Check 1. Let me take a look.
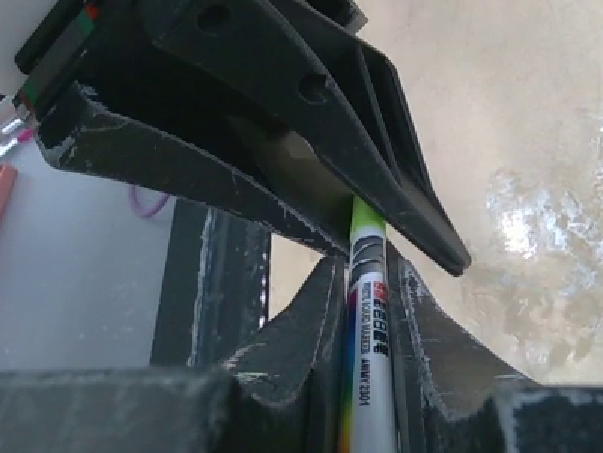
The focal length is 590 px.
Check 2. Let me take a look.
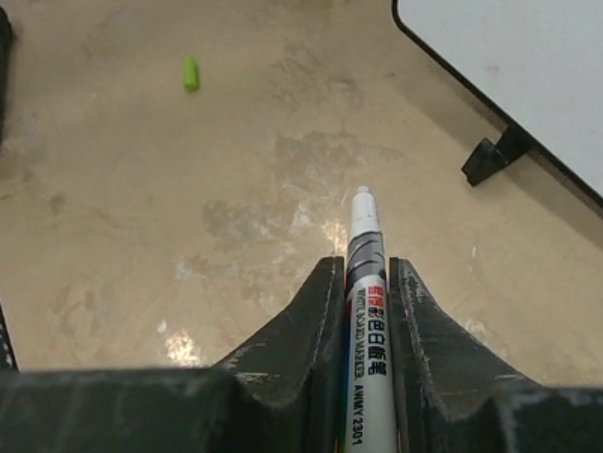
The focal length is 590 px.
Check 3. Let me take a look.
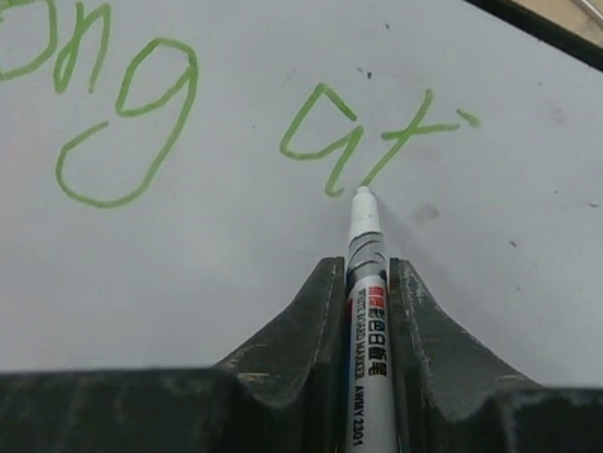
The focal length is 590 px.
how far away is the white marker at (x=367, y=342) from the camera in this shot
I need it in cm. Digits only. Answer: 10.8
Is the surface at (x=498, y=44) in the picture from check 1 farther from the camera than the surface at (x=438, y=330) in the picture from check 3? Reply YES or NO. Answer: YES
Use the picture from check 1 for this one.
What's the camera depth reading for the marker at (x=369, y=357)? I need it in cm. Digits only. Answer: 10.8
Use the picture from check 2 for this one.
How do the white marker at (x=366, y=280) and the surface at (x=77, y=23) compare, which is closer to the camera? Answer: white marker at (x=366, y=280)
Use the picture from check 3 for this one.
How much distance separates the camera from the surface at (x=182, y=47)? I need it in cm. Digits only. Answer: 16.7
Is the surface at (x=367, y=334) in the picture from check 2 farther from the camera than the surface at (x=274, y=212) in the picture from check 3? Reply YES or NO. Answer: NO
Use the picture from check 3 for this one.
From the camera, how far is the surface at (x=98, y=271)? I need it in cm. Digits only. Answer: 20.8
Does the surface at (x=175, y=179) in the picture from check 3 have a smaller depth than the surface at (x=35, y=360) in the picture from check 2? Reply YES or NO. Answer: YES
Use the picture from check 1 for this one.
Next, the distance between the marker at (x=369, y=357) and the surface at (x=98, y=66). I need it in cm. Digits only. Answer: 9.0
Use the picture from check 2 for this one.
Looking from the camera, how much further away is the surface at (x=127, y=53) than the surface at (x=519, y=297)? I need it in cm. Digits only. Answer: 27.5
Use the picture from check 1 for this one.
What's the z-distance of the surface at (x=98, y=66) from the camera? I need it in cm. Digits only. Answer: 14.0
